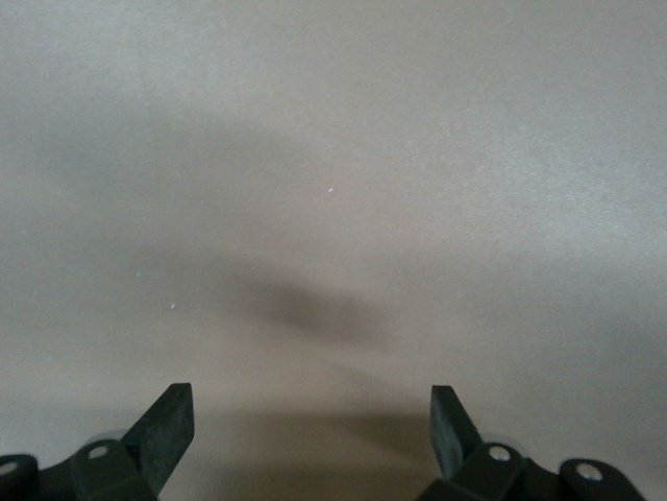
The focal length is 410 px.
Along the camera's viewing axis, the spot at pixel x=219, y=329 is 22.9 centimetres out.
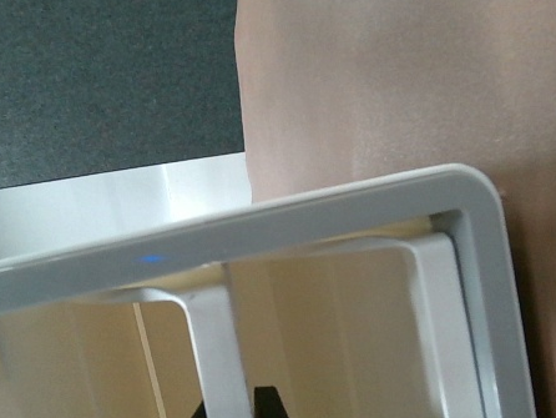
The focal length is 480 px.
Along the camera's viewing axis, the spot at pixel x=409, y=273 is 14.5 centimetres out.
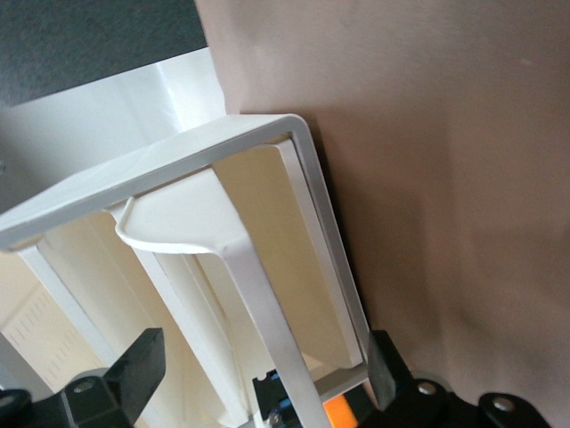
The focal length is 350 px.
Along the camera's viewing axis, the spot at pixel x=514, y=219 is 12.3 centimetres out.
